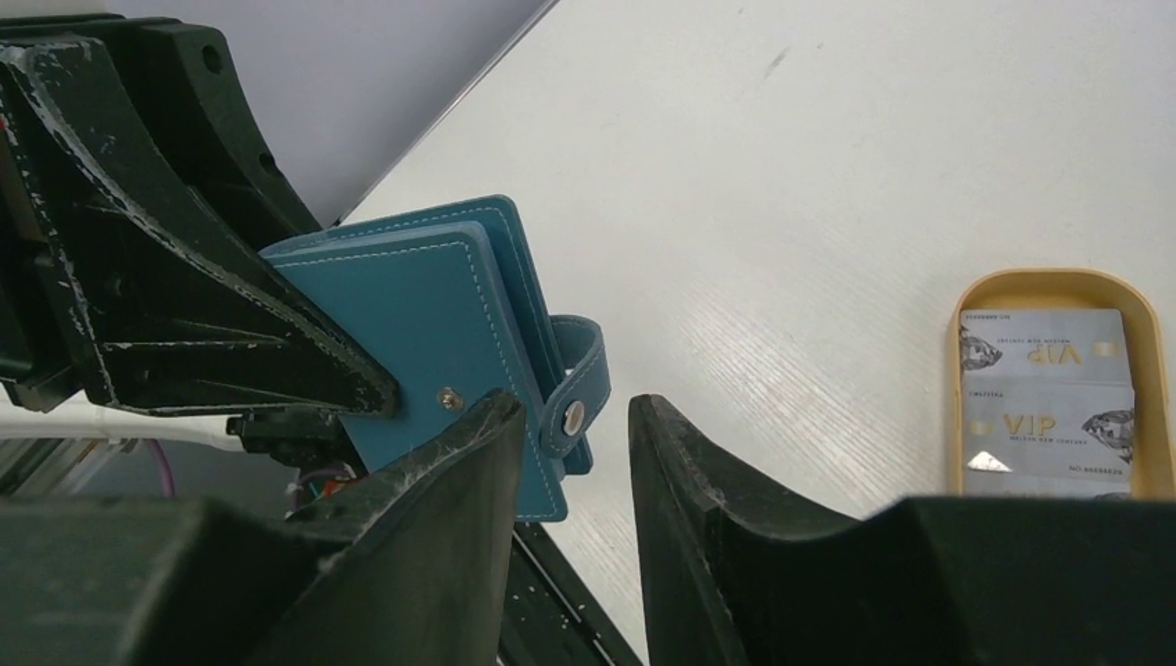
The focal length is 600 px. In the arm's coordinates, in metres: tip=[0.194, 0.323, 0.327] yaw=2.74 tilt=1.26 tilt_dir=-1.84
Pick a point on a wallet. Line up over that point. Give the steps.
Wallet: pixel (422, 278)
Spot straight below the gripper: (745, 504)
Error right in the picture ≈ -0.037 m
Error up in the picture ≈ 0.034 m
Picture right, in the arm's axes = (cos(yaw), sin(yaw)) = (cos(2.74), sin(2.74)) = (-0.920, 0.391)
Picture up, in the arm's axes = (-sin(yaw), cos(yaw)) = (-0.391, -0.920)
Move = error right · picture right + error up · picture up = -0.037 · (-0.920, 0.391) + 0.034 · (-0.391, -0.920) = (0.021, -0.046) m
Goal = tip + move = (0.194, 0.323) + (0.021, -0.046) = (0.215, 0.277) m
Length of the move = √(0.021² + (-0.046)²) = 0.051 m
Lined up before moving (within 0.02 m)? 0.051 ≥ 0.02, so no
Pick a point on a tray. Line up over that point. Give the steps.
Tray: pixel (1026, 287)
Spot straight below the gripper: (745, 504)
Error right in the picture ≈ 0.194 m
Error up in the picture ≈ 0.127 m
Picture right, in the arm's axes = (cos(yaw), sin(yaw)) = (cos(2.74), sin(2.74)) = (-0.920, 0.391)
Picture up, in the arm's axes = (-sin(yaw), cos(yaw)) = (-0.391, -0.920)
Move = error right · picture right + error up · picture up = 0.194 · (-0.920, 0.391) + 0.127 · (-0.391, -0.920) = (-0.228, -0.041) m
Goal = tip + move = (0.194, 0.323) + (-0.228, -0.041) = (-0.034, 0.282) m
Length of the move = √((-0.228)² + (-0.041)²) = 0.232 m
Lined up before moving (within 0.02 m)? 0.232 ≥ 0.02, so no
